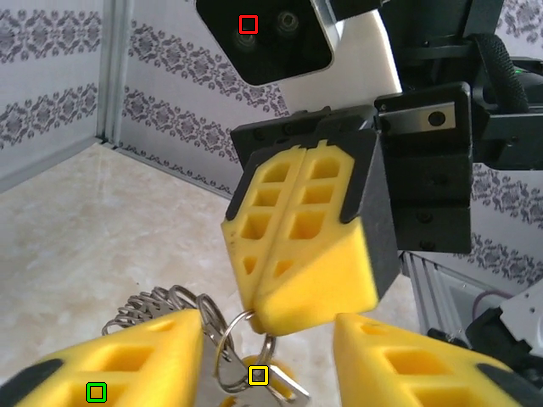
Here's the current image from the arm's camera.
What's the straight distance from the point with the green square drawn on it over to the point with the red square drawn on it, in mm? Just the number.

118

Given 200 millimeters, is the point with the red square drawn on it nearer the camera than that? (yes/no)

yes

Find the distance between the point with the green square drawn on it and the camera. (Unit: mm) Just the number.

60

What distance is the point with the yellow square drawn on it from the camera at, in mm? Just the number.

103

